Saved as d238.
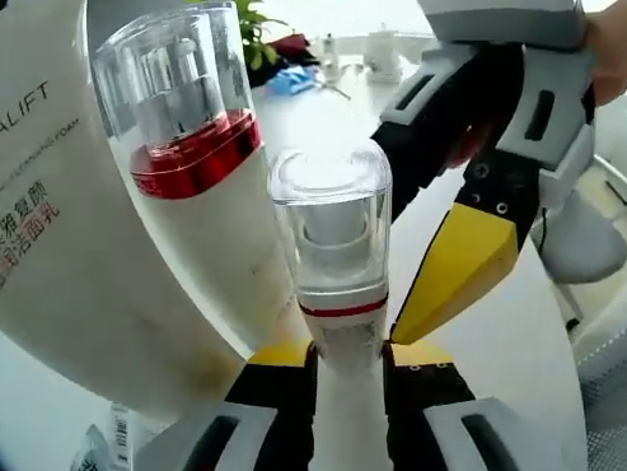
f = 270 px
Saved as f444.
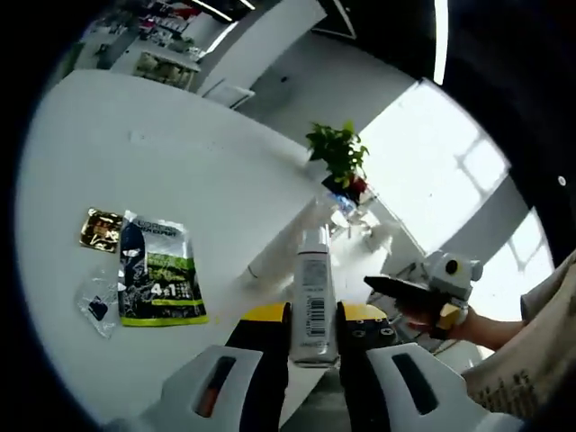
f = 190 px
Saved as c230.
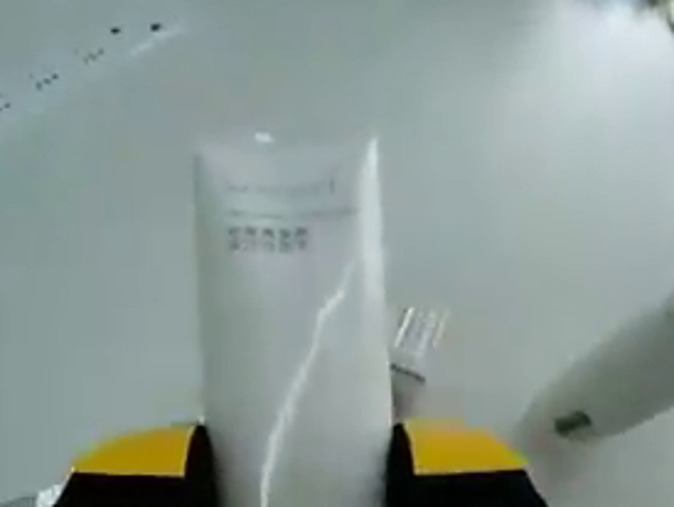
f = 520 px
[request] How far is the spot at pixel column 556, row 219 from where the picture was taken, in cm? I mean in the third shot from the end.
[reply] 47.3 centimetres
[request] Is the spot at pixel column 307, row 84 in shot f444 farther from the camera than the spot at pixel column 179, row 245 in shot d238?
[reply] Yep
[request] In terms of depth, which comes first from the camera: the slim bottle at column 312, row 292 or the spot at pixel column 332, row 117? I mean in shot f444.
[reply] The slim bottle at column 312, row 292
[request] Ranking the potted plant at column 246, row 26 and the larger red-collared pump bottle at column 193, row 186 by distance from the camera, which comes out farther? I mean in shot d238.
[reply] The potted plant
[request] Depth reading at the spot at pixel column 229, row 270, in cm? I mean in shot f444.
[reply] 27.6 centimetres
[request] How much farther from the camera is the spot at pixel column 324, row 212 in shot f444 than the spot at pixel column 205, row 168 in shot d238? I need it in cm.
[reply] 16.3 centimetres
